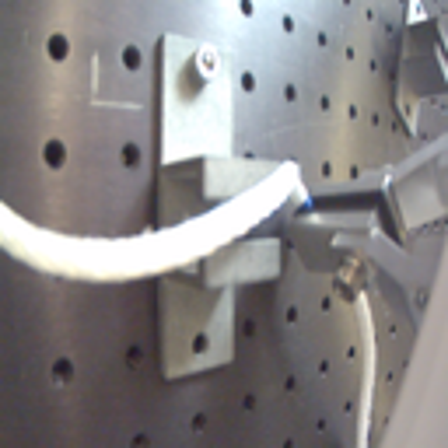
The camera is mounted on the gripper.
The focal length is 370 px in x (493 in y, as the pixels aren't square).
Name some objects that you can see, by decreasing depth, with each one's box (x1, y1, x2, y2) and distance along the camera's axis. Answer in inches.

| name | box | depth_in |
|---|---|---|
| metal bracket | [396, 14, 448, 136] | 8.2 |
| metal screw | [196, 46, 220, 84] | 4.8 |
| metal bracket | [158, 35, 280, 378] | 4.0 |

